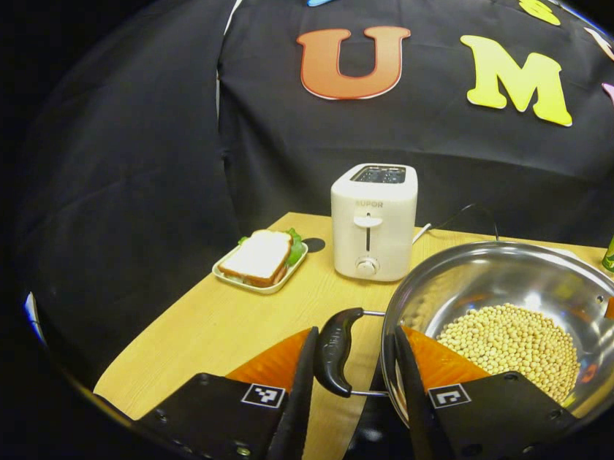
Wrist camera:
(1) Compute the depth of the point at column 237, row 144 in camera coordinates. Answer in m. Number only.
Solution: 0.622
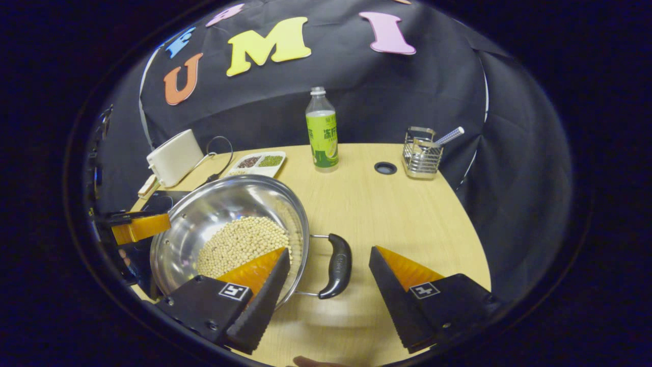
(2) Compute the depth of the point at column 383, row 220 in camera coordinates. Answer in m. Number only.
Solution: 0.265
